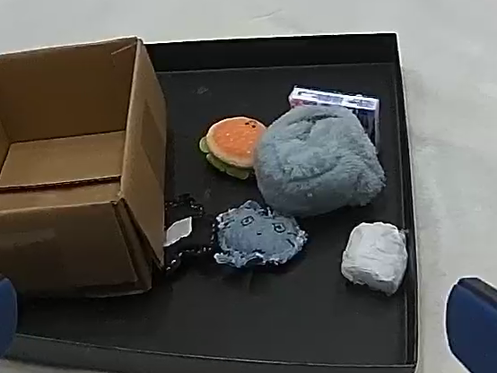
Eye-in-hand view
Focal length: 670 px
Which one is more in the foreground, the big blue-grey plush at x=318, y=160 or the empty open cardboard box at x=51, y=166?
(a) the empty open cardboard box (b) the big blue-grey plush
(b) the big blue-grey plush
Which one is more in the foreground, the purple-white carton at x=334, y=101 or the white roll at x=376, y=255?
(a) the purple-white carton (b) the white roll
(b) the white roll
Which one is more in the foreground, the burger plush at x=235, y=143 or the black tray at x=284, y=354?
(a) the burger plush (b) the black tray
(b) the black tray
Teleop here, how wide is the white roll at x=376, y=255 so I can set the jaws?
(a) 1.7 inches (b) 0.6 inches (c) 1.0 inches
(a) 1.7 inches
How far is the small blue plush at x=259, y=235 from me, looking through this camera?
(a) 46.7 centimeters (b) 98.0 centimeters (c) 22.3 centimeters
(a) 46.7 centimeters
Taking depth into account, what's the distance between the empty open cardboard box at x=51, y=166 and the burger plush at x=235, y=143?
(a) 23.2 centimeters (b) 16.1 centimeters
(b) 16.1 centimeters
